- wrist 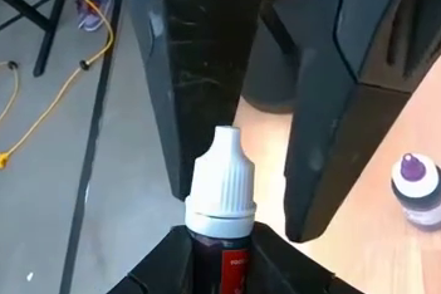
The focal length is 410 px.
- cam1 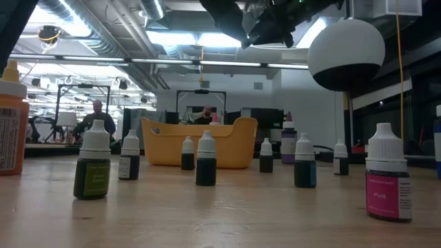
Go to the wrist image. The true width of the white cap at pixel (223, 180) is 1.6cm.
